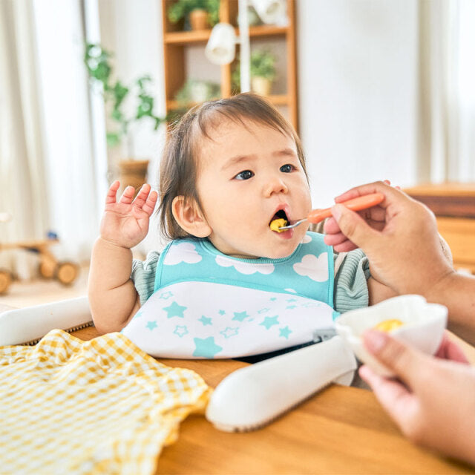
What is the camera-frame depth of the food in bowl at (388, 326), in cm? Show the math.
Opposite edges: (377, 329), (402, 321)
Real size parallel to the image plane ≈ 2.5 cm
Size in the image = √((402 - 377)² + (329 - 321)²) = 26 px
Focal length ≈ 550 px
Depth = focal length × real size / size in the image = 550 × 2.5 / 26 = 52.9 cm
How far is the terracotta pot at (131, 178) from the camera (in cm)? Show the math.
Opposite edges: (136, 159), (136, 194)
Real size parallel to the image plane ≈ 25.6 cm
Size in the image = 194 - 159 = 35 px
Depth = focal length × real size / size in the image = 550 × 25.6 / 35 = 402.3 cm
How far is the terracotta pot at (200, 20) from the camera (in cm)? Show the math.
Opposite edges: (199, 9), (199, 30)
Real size parallel to the image plane ≈ 16.6 cm
Size in the image = 30 - 9 = 21 px
Depth = focal length × real size / size in the image = 550 × 16.6 / 21 = 434.8 cm
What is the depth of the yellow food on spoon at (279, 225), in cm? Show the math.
Opposite edges: (269, 225), (286, 225)
Real size parallel to the image plane ≈ 2.7 cm
Size in the image = 286 - 269 = 17 px
Depth = focal length × real size / size in the image = 550 × 2.7 / 17 = 87.4 cm
